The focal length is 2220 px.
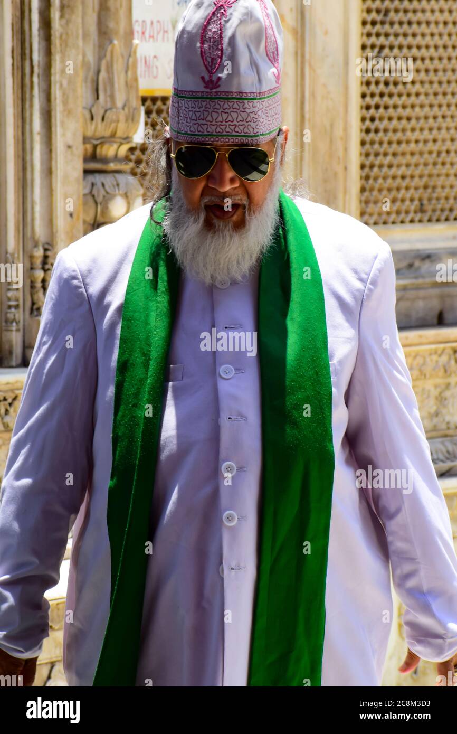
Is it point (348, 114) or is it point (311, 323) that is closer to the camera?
point (311, 323)

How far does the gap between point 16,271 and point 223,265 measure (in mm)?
3852

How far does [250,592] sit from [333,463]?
270 mm

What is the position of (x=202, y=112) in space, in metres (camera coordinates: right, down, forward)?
(-0.05, -0.46, 4.01)

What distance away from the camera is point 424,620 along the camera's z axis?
410 cm

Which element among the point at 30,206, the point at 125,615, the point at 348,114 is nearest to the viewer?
the point at 125,615

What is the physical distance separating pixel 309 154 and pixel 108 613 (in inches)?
252

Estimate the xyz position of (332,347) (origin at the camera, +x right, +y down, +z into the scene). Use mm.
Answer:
(189, -36, 4008)

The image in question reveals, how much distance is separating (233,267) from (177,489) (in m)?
0.48

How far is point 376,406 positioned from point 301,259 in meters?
0.33

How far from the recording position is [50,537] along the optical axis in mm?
4000

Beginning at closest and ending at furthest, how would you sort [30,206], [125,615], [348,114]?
[125,615] < [30,206] < [348,114]

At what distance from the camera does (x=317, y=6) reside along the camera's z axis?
994cm

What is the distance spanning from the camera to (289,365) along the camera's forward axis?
12.9 feet

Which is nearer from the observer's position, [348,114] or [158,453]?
[158,453]

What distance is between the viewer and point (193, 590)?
12.6 ft

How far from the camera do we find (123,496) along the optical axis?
3836 millimetres

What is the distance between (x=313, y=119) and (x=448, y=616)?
6.21m

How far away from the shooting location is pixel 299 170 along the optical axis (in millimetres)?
10086

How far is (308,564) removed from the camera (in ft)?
12.7

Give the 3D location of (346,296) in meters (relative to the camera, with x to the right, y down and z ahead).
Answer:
(0.22, -0.13, 4.08)

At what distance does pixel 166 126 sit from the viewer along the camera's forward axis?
4.43m
